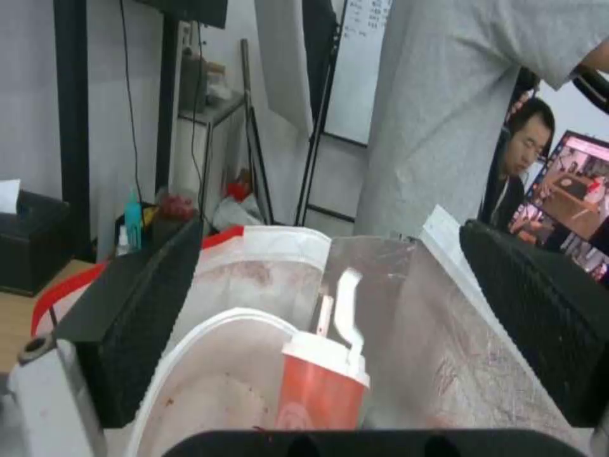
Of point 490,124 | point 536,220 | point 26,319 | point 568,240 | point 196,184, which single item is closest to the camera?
point 26,319

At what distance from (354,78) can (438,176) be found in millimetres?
1752

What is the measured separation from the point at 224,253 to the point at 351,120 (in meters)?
2.219

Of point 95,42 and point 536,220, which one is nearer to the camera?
point 95,42

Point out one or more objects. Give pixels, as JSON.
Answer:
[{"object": "bowl", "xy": [209, 375]}]

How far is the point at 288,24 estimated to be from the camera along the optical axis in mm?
1307

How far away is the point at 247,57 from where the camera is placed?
2.436m

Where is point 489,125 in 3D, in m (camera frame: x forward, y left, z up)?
(0.677, -0.402, 0.176)

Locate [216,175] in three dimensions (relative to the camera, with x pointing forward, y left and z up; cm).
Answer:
(191.0, 58.0, 25.8)

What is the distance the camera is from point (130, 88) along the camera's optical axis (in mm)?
954

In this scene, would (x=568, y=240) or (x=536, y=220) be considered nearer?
(x=568, y=240)

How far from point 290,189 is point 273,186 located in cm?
16.1

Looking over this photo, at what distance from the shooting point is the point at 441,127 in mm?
676

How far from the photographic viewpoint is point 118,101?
926 mm

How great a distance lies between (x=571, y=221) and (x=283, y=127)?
6.737ft

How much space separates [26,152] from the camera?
667 mm

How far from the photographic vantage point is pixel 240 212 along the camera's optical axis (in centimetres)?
187.9

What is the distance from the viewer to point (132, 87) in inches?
38.00
